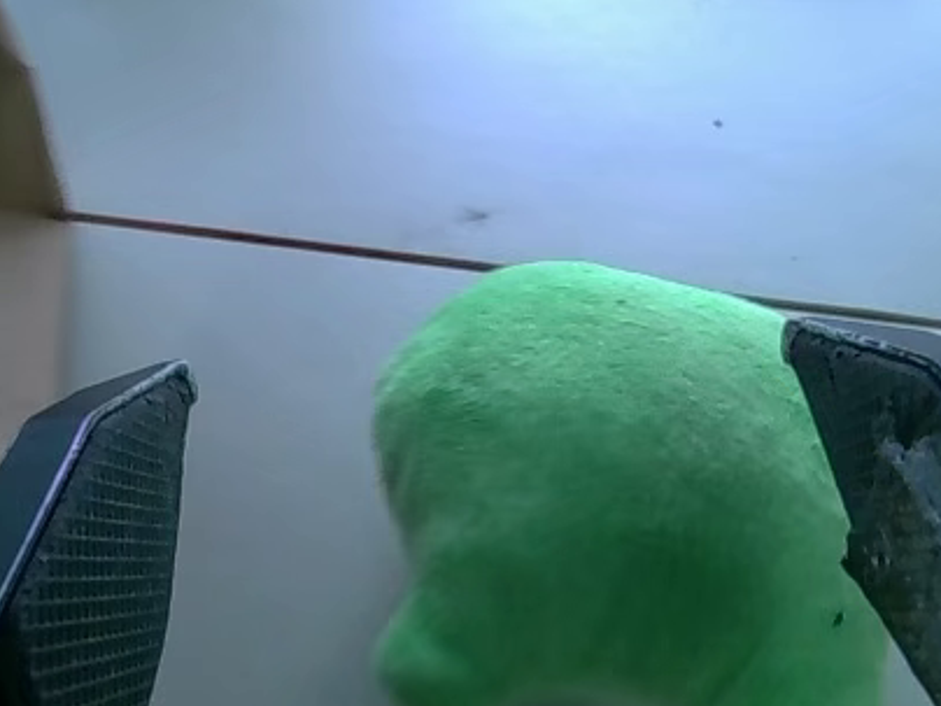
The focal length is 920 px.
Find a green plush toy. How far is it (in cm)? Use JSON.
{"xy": [613, 499], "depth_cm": 11.9}
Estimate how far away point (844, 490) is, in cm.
9.2
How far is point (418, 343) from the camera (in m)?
0.142
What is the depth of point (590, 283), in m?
0.140
